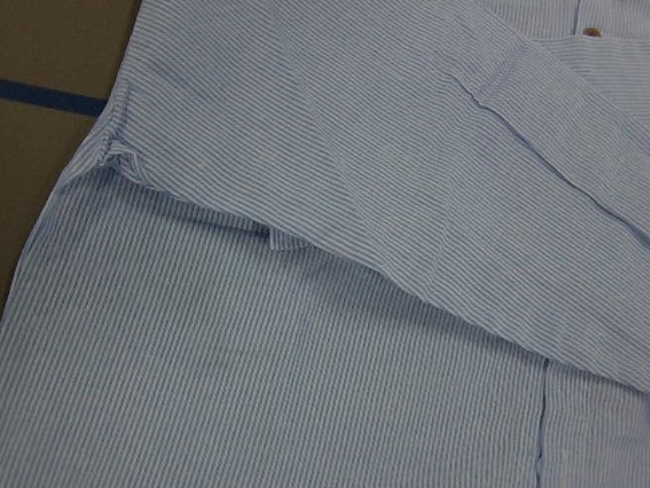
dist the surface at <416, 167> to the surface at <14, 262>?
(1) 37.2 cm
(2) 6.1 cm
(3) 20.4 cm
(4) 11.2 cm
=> (3)
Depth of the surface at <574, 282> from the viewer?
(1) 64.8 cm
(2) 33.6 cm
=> (2)
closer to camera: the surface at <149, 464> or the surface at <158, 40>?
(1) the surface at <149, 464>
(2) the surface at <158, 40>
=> (1)
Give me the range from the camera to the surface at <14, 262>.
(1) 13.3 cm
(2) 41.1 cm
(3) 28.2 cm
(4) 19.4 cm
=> (3)
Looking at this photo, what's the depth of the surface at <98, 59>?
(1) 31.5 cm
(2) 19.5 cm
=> (1)
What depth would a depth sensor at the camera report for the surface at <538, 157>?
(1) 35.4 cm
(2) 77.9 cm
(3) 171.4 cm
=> (1)
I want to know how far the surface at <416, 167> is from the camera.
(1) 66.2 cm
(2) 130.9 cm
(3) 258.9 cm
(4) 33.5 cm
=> (4)
